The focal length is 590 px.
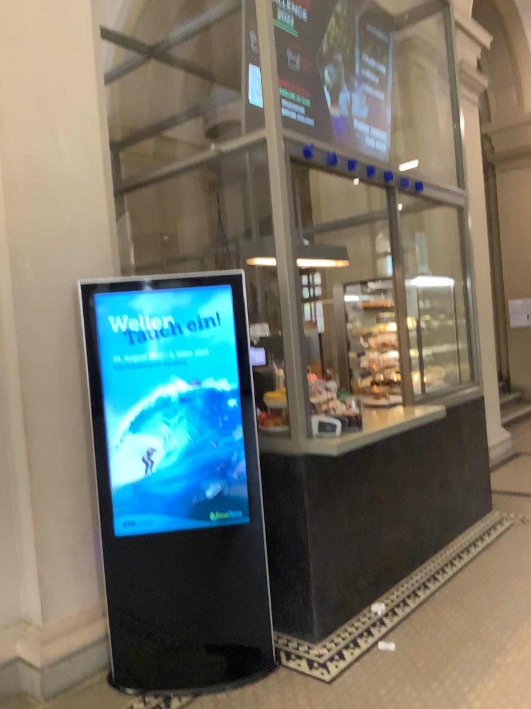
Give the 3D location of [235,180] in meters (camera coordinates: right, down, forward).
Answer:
(-0.20, -1.11, 3.85)

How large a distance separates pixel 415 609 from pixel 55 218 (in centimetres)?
271

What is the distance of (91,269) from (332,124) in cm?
204

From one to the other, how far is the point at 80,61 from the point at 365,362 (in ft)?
7.98

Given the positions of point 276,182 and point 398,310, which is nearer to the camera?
point 276,182

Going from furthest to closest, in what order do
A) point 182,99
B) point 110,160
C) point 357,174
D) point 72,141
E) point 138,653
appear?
point 182,99
point 357,174
point 110,160
point 72,141
point 138,653

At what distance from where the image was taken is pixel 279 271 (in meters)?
2.89

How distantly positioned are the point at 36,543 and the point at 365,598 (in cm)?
175

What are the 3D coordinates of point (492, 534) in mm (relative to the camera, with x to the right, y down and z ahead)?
(1605, 1293, 4230)

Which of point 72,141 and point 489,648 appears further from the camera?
point 72,141

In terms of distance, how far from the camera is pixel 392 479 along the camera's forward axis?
3.60 metres

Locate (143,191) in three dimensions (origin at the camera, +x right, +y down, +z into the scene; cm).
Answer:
(-80, -106, 390)

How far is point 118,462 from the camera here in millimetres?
2721

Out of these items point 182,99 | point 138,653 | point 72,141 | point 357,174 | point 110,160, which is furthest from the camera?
point 182,99

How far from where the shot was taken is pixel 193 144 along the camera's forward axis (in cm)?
380

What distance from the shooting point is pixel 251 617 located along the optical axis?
2762mm

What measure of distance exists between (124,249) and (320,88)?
183 centimetres

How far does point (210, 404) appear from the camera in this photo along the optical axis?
2.75m

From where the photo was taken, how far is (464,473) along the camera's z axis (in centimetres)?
444

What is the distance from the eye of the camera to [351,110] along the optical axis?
14.1 ft

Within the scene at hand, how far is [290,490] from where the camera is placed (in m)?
2.93

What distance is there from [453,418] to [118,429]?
100 inches

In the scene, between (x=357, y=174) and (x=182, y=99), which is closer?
(x=357, y=174)
